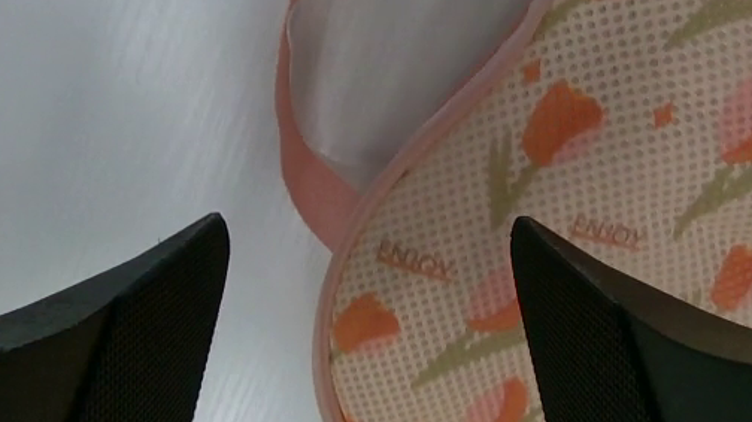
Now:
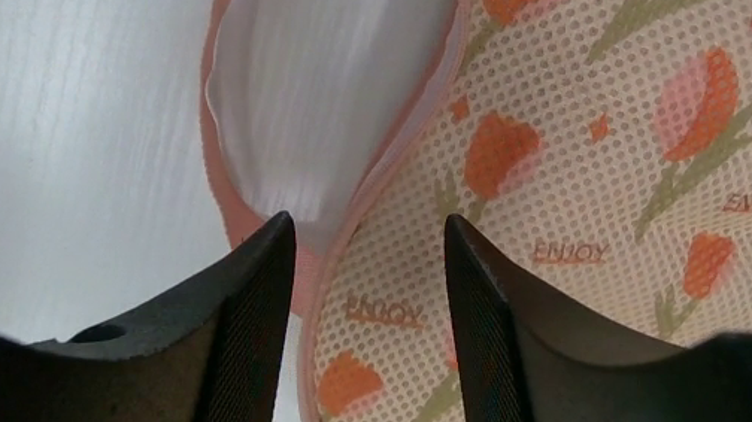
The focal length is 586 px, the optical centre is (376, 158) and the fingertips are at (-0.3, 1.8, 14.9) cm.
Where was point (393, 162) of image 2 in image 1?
[453, 113]
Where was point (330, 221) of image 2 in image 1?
[377, 161]
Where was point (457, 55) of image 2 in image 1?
[538, 20]
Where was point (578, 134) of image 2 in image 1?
[641, 118]
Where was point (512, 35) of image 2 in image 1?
[597, 8]
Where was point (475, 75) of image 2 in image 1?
[552, 42]
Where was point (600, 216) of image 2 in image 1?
[644, 204]
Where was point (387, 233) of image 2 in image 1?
[433, 184]
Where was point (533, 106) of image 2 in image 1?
[603, 82]
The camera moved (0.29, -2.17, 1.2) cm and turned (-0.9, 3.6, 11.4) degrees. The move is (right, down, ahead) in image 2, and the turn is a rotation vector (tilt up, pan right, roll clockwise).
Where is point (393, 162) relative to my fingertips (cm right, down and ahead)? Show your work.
Match in image 1: (453, 113)
Lens distortion: small
With the camera's turn undone = (453, 113) rotated by (0.9, -3.6, -11.4) degrees = (405, 93)
Disparity in y = 93 - 162 = -69 px
Pixels from centre = 93 - 158 = -65 px
Depth = (focal length · move down - pixels from centre · move ahead) / disparity = (586 · (-2.17) - (-65) · 1.2) / (-69) = (-1271.62 - (-78)) / (-69) = -1193.62 / (-69) = 17.3 cm
Right of the camera = (x - centre x) · depth / focal length = (393 - 376) · 17.3 / 586 = 0.5 cm
Down from the camera = (y - centre y) · depth / focal length = (162 - 158) · 17.3 / 586 = 0.1 cm
From the fingertips = (right, down, depth) - fingertips = (0.5, 0.1, 17.3) - (-0.3, 1.8, 14.9) = (0.8, -1.7, 2.4) cm
Between the fingers? no
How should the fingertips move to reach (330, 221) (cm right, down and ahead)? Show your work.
Match in image 1: (377, 161)
Lens distortion: small
With the camera's turn undone = (377, 161) rotated by (0.9, -3.6, -11.4) degrees = (340, 155)
Disparity in y = 155 - 221 = -66 px
Pixels from centre = 155 - 158 = -3 px
Depth = (focal length · move down - pixels from centre · move ahead) / disparity = (586 · (-2.17) - (-3) · 1.2) / (-66) = (-1271.62 - (-3.6)) / (-66) = -1268.02 / (-66) = 19.2 cm
Right of the camera = (x - centre x) · depth / focal length = (330 - 376) · 19.2 / 586 = -1.5 cm
Down from the camera = (y - centre y) · depth / focal length = (221 - 158) · 19.2 / 586 = 2.1 cm
From the fingertips = (right, down, depth) - fingertips = (-1.5, 2.1, 19.2) - (-0.3, 1.8, 14.9) = (-1.2, 0.3, 4.3) cm
Between the fingers? no
